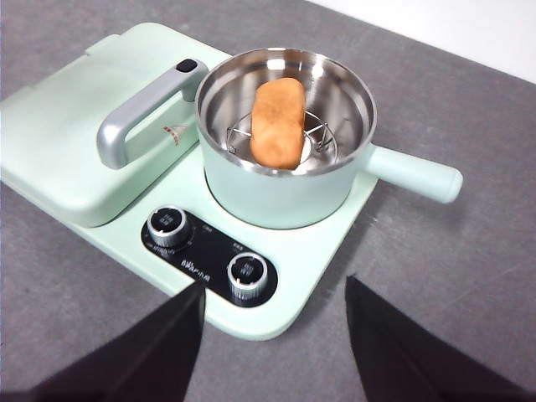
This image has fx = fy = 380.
Lining up with the orange-brown potato at (x=278, y=123) — what's the left/right and up/down move for the gripper? Measure in millimetres. Spell it out.
Three millimetres to the right, then seventeen millimetres up

Looking down the gripper's axis, how far ahead of the tips is the orange-brown potato at (x=278, y=123)? Measure in millimetres. Spell it out.
Two hundred seventeen millimetres

Hey, is the small mint-green steamer at (x=280, y=197) within 100 millimetres of your fingertips right now? (Y/N)
N

